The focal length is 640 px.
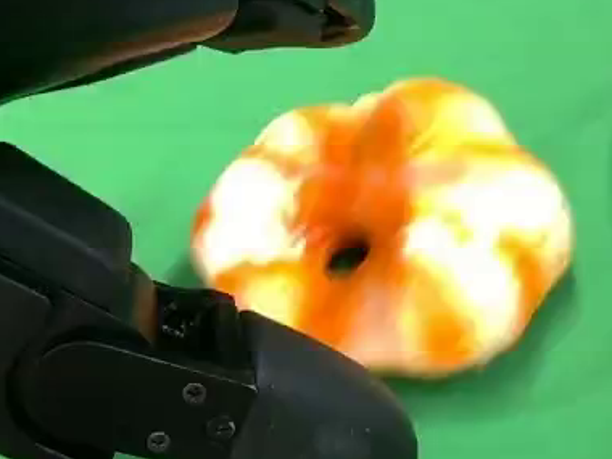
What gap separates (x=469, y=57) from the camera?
0.329 metres

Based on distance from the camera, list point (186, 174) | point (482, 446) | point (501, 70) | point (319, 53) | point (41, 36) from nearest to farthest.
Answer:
point (41, 36), point (482, 446), point (186, 174), point (501, 70), point (319, 53)

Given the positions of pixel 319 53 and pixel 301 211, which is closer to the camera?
pixel 301 211

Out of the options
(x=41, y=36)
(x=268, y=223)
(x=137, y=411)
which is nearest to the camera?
(x=41, y=36)

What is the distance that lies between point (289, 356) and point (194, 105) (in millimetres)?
249

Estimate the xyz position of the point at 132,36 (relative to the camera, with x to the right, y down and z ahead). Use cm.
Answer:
(-2.0, -2.3, 7.2)

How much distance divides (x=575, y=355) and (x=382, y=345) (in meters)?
0.054

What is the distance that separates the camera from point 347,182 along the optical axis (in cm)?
18.2

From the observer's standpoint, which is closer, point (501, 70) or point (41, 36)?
point (41, 36)

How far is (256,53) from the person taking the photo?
37.2 cm

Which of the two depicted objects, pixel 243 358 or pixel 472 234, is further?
pixel 472 234

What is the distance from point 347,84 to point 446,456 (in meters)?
0.213

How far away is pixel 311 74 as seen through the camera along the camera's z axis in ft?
1.102

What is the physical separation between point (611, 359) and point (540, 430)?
0.030 m

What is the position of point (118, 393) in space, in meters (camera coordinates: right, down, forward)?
(-0.025, 0.022, 0.083)

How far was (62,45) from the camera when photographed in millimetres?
65

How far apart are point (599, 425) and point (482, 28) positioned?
0.873 feet

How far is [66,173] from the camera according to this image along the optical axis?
0.916 ft

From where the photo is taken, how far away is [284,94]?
0.321 meters

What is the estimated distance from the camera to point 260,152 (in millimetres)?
192

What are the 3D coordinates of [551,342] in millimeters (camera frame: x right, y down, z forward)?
(63, 29, 171)

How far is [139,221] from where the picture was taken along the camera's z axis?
0.241 meters
